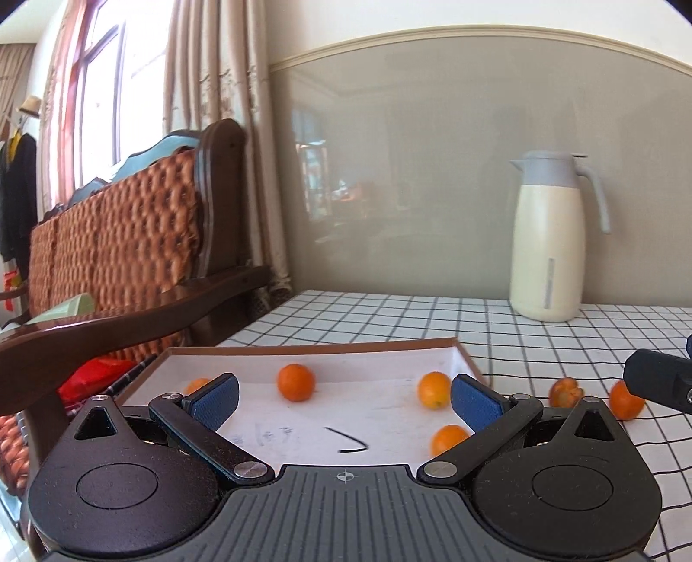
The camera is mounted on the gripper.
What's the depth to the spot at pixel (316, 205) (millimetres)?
688 millimetres
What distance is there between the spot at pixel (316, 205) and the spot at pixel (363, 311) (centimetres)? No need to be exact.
27 centimetres
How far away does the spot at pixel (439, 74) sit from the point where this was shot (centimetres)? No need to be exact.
51 centimetres
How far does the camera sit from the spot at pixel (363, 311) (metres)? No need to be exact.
0.56 metres
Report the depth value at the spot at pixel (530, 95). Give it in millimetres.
452 millimetres
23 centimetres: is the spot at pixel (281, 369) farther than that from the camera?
Yes
